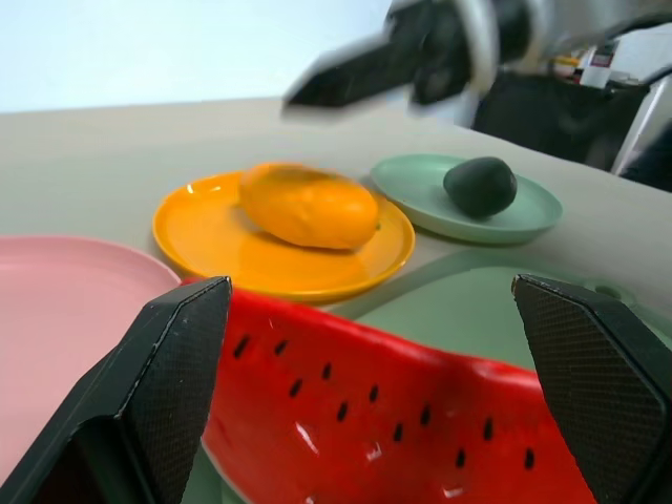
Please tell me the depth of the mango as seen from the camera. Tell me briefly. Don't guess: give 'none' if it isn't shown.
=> Approximately 11.0 inches.
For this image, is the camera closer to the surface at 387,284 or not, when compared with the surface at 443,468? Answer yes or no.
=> No.
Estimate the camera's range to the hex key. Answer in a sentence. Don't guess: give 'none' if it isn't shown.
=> none
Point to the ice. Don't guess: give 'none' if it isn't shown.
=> none
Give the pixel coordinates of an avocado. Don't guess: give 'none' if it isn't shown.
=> 480,187
